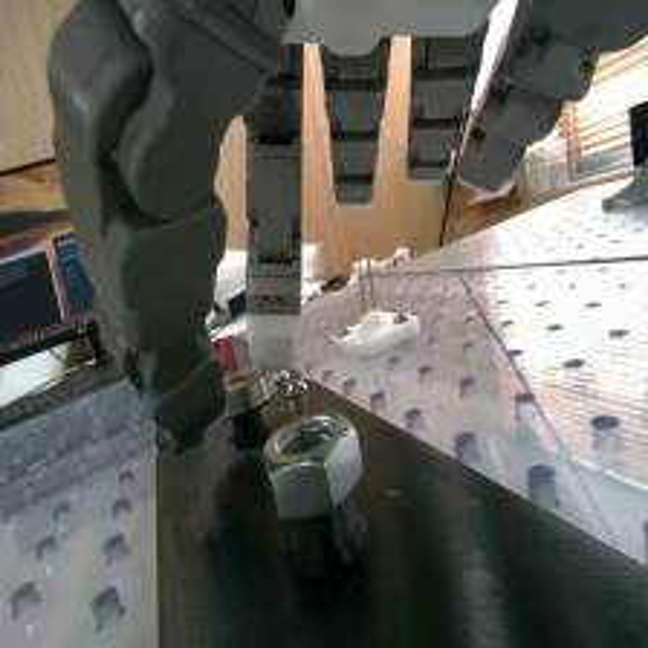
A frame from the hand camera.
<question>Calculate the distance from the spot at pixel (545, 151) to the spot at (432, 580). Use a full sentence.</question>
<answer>As the crow flies, the spot at pixel (545, 151) to the spot at (432, 580) is 2.81 m.</answer>
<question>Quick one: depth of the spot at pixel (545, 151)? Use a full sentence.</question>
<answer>From the viewpoint of this photo, the spot at pixel (545, 151) is 2.41 m away.</answer>
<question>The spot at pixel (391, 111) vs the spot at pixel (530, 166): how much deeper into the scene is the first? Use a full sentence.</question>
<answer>In this image, the spot at pixel (391, 111) is behind the spot at pixel (530, 166) by roughly 0.55 m.</answer>
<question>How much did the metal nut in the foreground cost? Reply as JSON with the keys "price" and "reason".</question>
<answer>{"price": null, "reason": "The photo doesn't show what it cost."}</answer>
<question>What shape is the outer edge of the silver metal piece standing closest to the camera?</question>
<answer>Its outer edge is hexagonal.</answer>
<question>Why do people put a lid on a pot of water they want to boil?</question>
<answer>A lid keeps heat and steam in, so the water boils sooner.</answer>
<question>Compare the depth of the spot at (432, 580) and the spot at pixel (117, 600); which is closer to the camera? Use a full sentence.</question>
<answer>Between the spot at (432, 580) and the spot at pixel (117, 600), the one more in the foreground is the spot at (432, 580).</answer>
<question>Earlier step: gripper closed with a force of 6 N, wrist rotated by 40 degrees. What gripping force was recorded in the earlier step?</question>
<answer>6 N</answer>
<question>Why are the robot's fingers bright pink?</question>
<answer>They aren't pink; they're grey.</answer>
